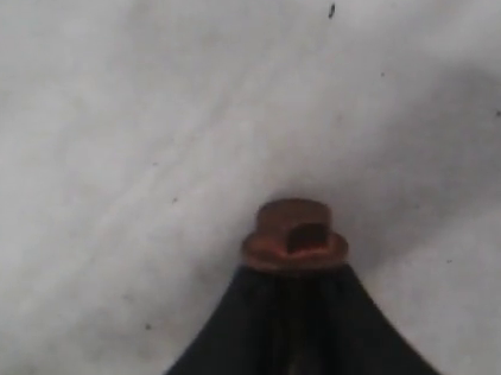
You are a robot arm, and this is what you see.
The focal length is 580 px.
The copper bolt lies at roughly 0.11 m from the camera.
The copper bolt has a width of 0.02 m.
